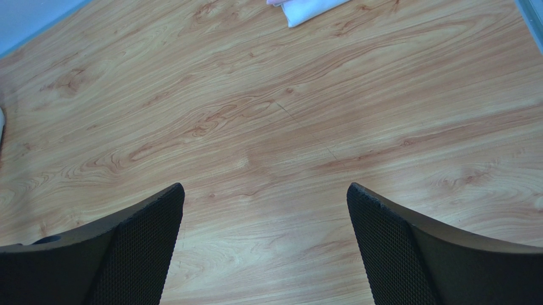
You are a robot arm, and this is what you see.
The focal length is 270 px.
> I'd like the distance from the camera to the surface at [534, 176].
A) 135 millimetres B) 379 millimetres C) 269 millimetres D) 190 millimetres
C
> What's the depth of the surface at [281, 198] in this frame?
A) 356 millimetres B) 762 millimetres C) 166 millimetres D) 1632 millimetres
A
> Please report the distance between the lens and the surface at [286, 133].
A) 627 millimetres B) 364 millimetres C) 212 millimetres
B
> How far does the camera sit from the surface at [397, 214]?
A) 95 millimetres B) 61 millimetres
A
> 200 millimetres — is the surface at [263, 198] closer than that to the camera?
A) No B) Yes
A
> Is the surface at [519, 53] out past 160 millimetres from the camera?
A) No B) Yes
B
